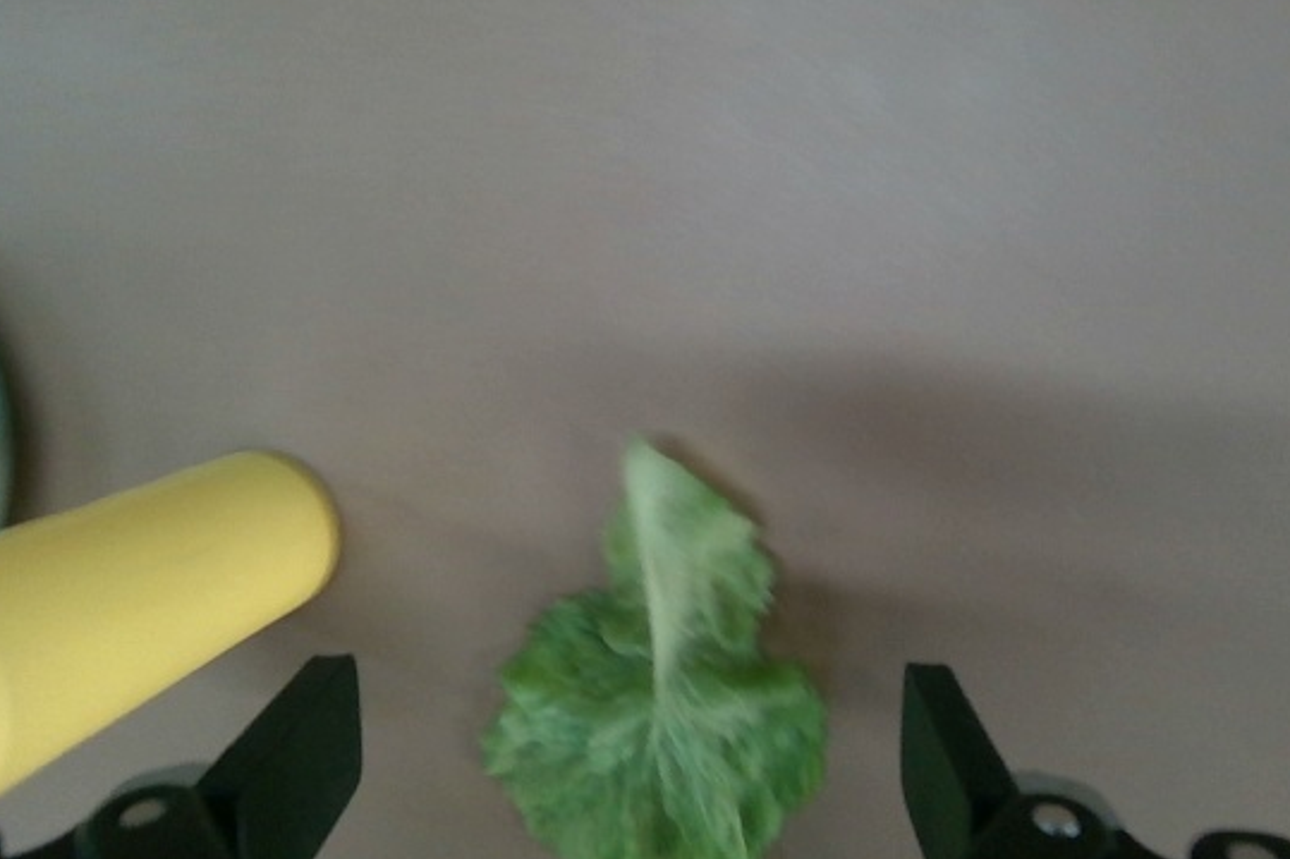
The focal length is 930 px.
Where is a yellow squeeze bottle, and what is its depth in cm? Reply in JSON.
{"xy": [80, 608], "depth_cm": 24.3}
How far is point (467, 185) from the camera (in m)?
0.323
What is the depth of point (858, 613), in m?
0.312
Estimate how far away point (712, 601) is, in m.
0.304
